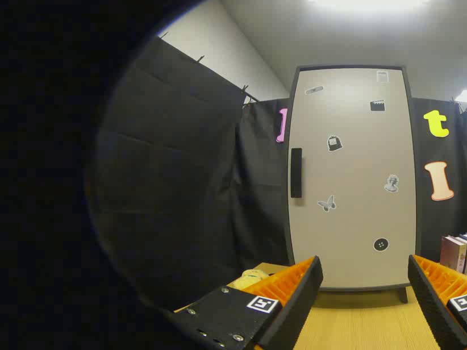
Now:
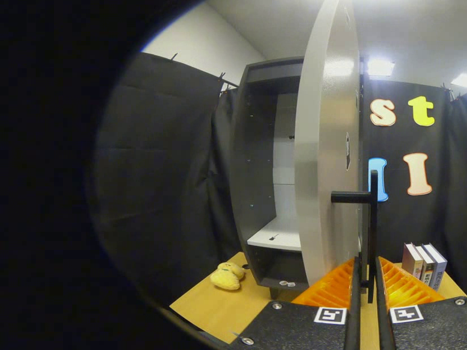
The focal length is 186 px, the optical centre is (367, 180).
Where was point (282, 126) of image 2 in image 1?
hidden
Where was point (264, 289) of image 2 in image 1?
hidden
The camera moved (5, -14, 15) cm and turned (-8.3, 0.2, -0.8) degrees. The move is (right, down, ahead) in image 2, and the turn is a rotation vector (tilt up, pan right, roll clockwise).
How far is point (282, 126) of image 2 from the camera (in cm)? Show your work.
In image 1: hidden, so can't triangulate
Estimated depth ≈ 71.9 cm
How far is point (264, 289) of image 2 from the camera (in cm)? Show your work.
In image 1: hidden, so can't triangulate
Estimated depth ≈ 55.7 cm
